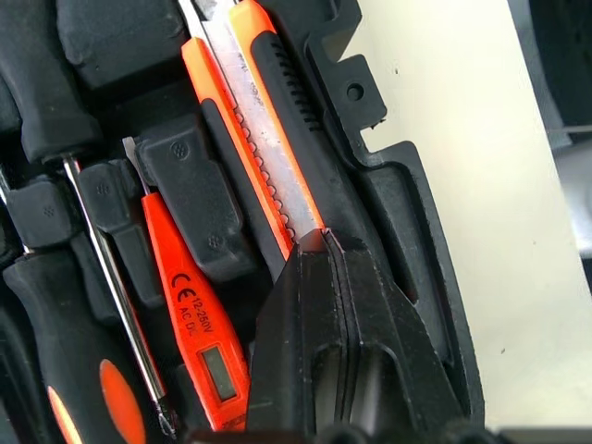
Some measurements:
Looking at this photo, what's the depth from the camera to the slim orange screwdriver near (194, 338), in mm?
It's roughly 104mm from the lens.

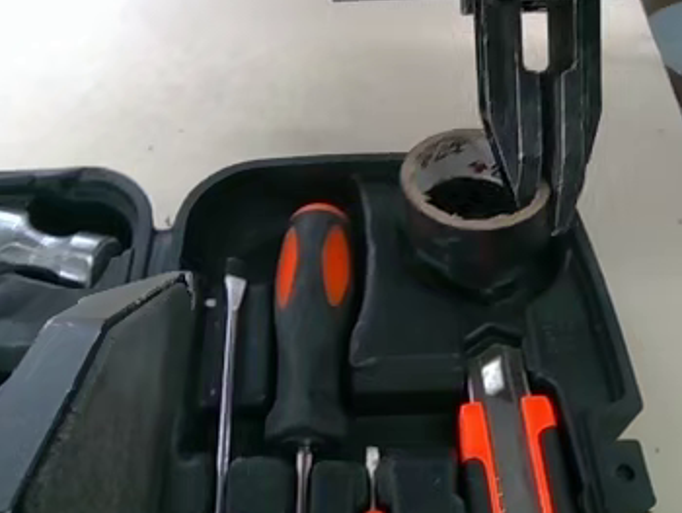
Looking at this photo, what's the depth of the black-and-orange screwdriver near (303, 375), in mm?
It's roughly 225mm from the lens.

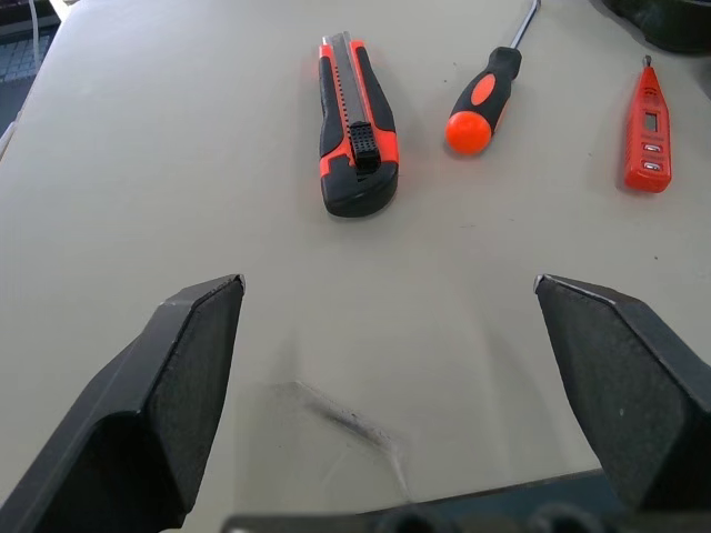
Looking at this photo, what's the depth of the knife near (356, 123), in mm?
It's roughly 195mm from the lens.

